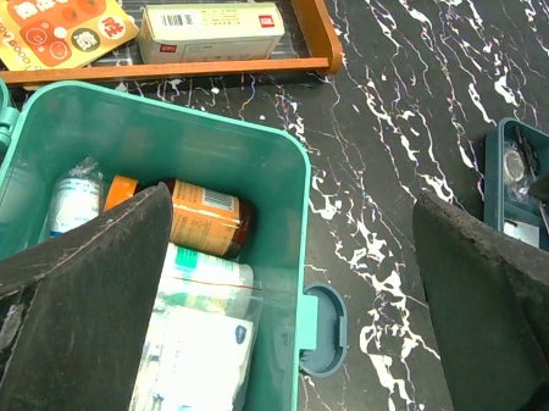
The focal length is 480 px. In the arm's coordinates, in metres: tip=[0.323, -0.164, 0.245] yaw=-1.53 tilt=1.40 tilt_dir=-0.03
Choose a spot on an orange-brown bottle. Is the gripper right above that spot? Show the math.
Orange-brown bottle: at (212, 218)
Spot straight below the gripper: (189, 297)
Gap right in the image ≈ 0.013 m
Gap up in the image ≈ 0.057 m
Image right, in the arm's axes = (cos(yaw), sin(yaw)) = (cos(-1.53), sin(-1.53)) = (0.041, -0.999)
Image up, in the arm's axes = (-sin(yaw), cos(yaw)) = (0.999, 0.041)
Move = gap right * image right + gap up * image up = 0.013 * (0.041, -0.999) + 0.057 * (0.999, 0.041) = (0.057, -0.011) m
New position = tip + move = (0.323, -0.164) + (0.057, -0.011) = (0.380, -0.175) m
Distance to move = sqrt(0.057^2 + (-0.011)^2) = 0.058 m
Lined up (within 0.02 m)? 0.058 >= 0.02, so no
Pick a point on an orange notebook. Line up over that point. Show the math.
Orange notebook: at (57, 22)
Spot straight below the gripper: (189, 297)
Gap right in the image ≈ -0.120 m
Gap up in the image ≈ 0.215 m
Image right, in the arm's axes = (cos(yaw), sin(yaw)) = (cos(-1.53), sin(-1.53)) = (0.041, -0.999)
Image up, in the arm's axes = (-sin(yaw), cos(yaw)) = (0.999, 0.041)
Move = gap right * image right + gap up * image up = -0.120 * (0.041, -0.999) + 0.215 * (0.999, 0.041) = (0.210, 0.129) m
New position = tip + move = (0.323, -0.164) + (0.210, 0.129) = (0.533, -0.035) m
Distance to move = sqrt(0.210^2 + 0.129^2) = 0.246 m
Lined up already (within 0.02 m)? 0.246 >= 0.02, so no
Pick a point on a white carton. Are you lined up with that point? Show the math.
White carton: at (197, 32)
Spot straight below the gripper: (189, 297)
Gap right in the image ≈ -0.015 m
Gap up in the image ≈ 0.206 m
Image right, in the arm's axes = (cos(yaw), sin(yaw)) = (cos(-1.53), sin(-1.53)) = (0.041, -0.999)
Image up, in the arm's axes = (-sin(yaw), cos(yaw)) = (0.999, 0.041)
Move = gap right * image right + gap up * image up = -0.015 * (0.041, -0.999) + 0.206 * (0.999, 0.041) = (0.205, 0.023) m
New position = tip + move = (0.323, -0.164) + (0.205, 0.023) = (0.528, -0.141) m
Distance to move = sqrt(0.205^2 + 0.023^2) = 0.206 m
Lined up (within 0.02 m)? 0.206 >= 0.02, so no
